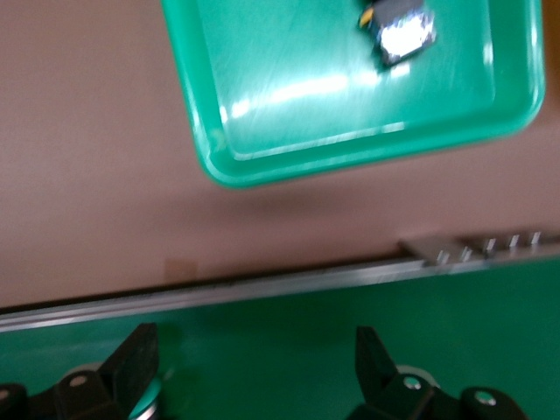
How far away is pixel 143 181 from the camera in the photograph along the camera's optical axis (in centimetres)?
28.4

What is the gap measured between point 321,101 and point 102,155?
0.610 feet

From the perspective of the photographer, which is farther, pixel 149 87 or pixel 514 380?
pixel 149 87

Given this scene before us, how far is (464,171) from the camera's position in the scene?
27.0 centimetres

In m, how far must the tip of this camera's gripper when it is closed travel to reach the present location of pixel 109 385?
0.07

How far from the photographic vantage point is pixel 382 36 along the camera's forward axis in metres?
0.23

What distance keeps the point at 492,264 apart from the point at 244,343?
169mm

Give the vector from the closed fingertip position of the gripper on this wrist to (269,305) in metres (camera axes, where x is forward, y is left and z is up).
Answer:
(0.061, -0.003, -0.003)

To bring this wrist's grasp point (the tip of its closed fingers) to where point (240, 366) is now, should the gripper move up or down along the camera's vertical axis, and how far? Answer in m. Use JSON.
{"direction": "down", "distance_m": 0.048}

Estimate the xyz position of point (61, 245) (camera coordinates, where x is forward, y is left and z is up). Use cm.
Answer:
(29.8, 19.6, -3.0)

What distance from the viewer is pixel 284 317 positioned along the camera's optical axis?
0.23 meters

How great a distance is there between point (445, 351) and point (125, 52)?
1.059ft

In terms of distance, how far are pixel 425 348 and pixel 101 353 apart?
0.736 ft

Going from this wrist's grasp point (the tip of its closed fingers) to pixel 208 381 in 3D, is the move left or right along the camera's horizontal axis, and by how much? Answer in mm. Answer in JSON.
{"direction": "left", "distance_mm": 41}

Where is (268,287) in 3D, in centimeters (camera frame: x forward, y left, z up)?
(23.2, 1.0, -5.2)

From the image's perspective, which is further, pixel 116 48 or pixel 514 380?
pixel 116 48

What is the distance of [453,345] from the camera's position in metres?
0.22

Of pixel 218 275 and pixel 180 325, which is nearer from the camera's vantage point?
pixel 180 325

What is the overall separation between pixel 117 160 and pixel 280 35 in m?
0.17

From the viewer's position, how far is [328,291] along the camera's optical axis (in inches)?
8.70

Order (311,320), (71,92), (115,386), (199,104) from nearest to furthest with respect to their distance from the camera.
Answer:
(115,386) → (311,320) → (199,104) → (71,92)

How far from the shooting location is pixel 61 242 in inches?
11.71

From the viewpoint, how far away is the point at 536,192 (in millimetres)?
271

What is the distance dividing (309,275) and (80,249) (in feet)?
0.68

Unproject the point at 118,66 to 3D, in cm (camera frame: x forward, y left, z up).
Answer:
(26.8, 13.0, 11.5)

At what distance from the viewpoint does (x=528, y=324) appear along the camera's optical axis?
22.0 cm

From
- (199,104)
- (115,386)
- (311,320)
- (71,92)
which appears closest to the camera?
(115,386)
